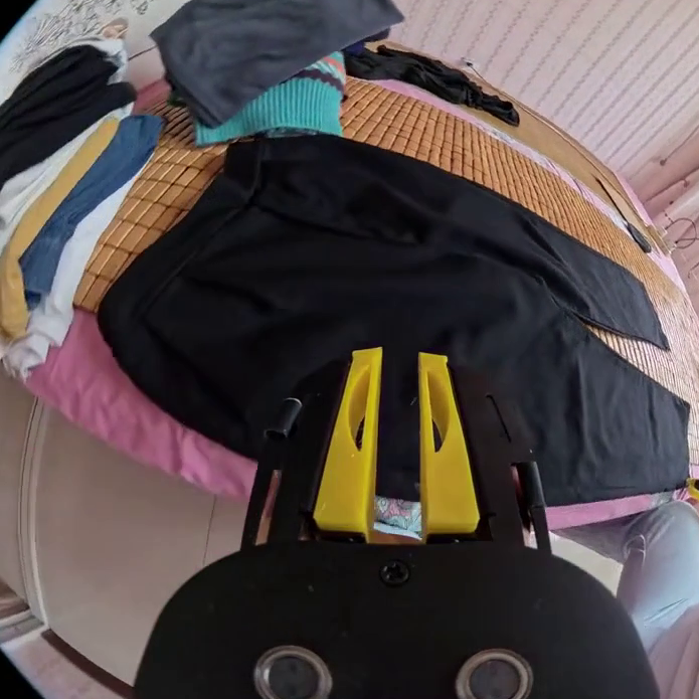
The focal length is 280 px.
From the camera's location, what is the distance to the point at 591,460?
0.287 metres

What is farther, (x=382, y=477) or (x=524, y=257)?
(x=524, y=257)

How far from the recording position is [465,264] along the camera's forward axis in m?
0.339

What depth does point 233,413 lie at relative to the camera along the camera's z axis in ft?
0.781

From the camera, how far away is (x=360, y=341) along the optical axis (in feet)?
0.901

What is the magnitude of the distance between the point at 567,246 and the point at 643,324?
0.330m

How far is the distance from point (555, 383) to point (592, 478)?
16.0cm

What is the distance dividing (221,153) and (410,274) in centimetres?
36.9

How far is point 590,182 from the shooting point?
83.6 cm

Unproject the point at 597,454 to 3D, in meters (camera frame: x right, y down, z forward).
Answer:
(0.361, 0.160, 0.292)

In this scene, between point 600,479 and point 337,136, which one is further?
point 337,136

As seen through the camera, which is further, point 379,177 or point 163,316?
point 379,177

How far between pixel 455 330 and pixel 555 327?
199 mm

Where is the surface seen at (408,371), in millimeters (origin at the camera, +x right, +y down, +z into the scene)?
(58, 22, 273)

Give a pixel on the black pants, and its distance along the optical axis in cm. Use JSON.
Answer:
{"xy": [403, 281], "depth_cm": 31.1}

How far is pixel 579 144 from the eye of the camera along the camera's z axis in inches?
45.94

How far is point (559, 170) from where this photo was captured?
28.89 inches

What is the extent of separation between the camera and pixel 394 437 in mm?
249
